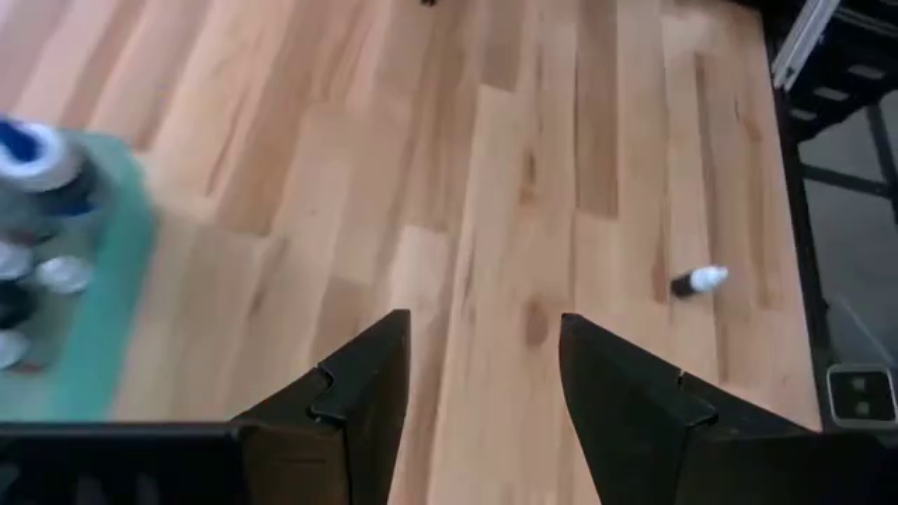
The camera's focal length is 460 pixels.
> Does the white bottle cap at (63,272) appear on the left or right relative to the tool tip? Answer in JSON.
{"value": "left"}
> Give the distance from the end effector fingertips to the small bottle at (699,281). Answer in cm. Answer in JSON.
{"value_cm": 29.1}
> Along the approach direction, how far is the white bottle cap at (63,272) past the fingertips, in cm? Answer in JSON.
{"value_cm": 12.3}
